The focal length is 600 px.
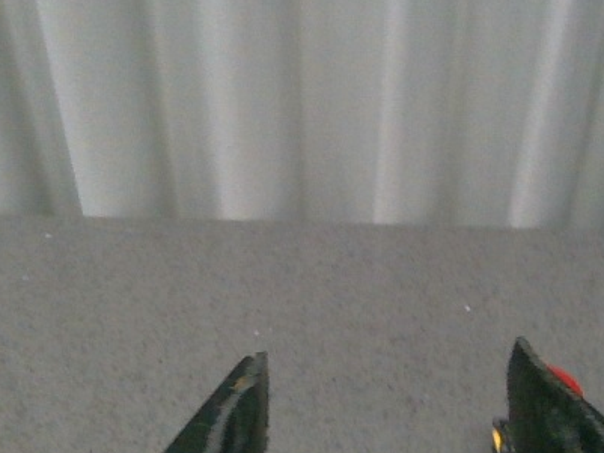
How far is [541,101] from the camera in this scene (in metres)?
0.569

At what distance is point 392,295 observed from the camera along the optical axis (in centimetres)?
53.7

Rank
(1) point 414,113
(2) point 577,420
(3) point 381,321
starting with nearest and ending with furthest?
(2) point 577,420
(3) point 381,321
(1) point 414,113

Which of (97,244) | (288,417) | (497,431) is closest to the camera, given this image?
(497,431)

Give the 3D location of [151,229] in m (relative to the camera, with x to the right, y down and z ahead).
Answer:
(-0.166, 0.004, 0.671)

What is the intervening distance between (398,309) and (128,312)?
0.234 meters

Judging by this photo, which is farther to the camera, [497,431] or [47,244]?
[47,244]

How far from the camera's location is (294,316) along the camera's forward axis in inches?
20.21

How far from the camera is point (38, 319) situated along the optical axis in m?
0.522

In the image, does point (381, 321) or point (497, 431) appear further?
point (381, 321)

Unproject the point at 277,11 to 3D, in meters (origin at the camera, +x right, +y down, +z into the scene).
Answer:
(-0.022, -0.202, 0.569)

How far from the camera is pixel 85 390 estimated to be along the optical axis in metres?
0.440

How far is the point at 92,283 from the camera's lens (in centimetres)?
57.2

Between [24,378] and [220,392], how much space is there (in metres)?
0.429

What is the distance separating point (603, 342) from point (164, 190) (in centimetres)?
46.1

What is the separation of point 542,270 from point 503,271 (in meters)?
0.038

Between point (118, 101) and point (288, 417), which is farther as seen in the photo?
point (118, 101)

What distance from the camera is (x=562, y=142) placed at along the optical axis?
59.2cm

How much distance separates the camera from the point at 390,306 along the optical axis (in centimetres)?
52.2

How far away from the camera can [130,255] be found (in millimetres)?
619

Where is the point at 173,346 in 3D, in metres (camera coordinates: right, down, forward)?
(-0.102, 0.096, 0.481)

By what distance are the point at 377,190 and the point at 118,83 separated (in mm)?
284

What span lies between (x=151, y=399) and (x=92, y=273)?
0.666 feet
